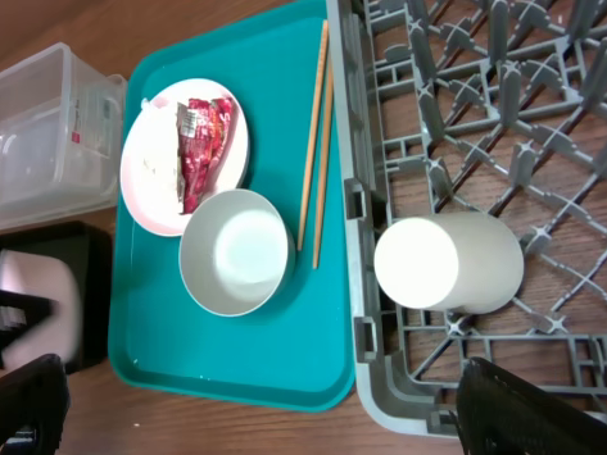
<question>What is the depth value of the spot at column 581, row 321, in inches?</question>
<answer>12.2 inches</answer>
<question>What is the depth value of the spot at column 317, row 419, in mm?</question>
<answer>381 millimeters</answer>
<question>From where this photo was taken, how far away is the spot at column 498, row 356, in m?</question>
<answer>0.328 meters</answer>
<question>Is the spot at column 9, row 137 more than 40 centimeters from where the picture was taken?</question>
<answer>yep</answer>
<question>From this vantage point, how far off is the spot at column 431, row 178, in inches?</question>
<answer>11.8 inches</answer>
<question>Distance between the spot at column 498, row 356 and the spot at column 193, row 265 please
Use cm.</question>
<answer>27.8 centimeters</answer>
